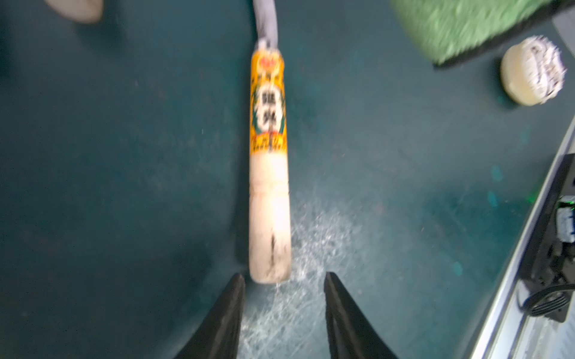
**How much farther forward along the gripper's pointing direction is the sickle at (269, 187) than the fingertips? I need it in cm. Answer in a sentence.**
Along the gripper's pointing direction, the sickle at (269, 187) lies ahead of the fingertips by 3.1cm.

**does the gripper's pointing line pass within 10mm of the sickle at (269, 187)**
No

